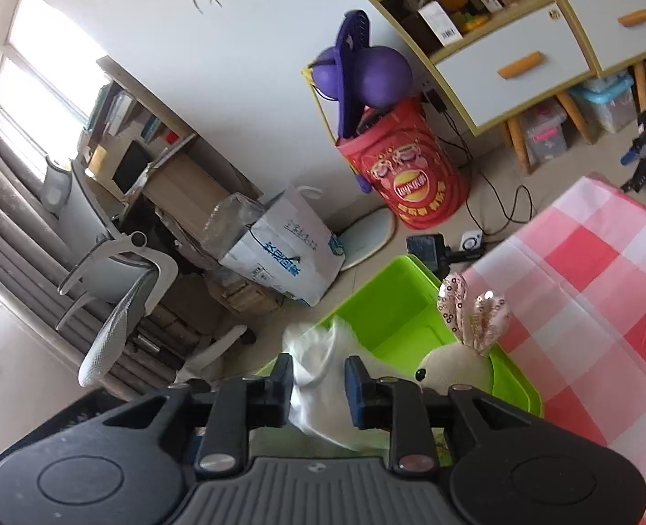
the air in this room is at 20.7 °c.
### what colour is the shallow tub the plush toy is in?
the tub is bright green.

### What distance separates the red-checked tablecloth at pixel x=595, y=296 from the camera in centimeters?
From the look of it, the red-checked tablecloth at pixel x=595, y=296 is 19.4 cm from the camera.

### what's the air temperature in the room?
the air in the room is at 20.7 °c.

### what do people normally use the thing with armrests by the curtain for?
sitting on

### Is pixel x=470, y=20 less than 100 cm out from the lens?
Yep.

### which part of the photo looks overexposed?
the window

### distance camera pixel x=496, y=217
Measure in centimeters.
From where the picture was taken, pixel x=496, y=217 is about 75.6 cm away.

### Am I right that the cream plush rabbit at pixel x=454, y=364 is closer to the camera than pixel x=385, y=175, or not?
Yep.

